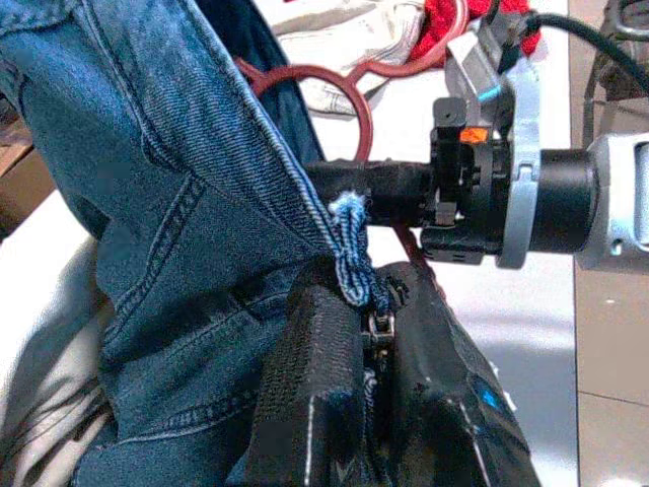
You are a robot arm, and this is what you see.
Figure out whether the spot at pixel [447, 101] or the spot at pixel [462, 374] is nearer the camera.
the spot at pixel [462, 374]
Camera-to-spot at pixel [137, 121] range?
approx. 10.9 centimeters
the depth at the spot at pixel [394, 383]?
approx. 6.5 centimeters
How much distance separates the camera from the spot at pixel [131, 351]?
approx. 19.0 centimeters
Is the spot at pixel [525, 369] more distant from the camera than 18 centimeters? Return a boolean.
true
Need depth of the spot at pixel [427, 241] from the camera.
approx. 17.2 centimeters
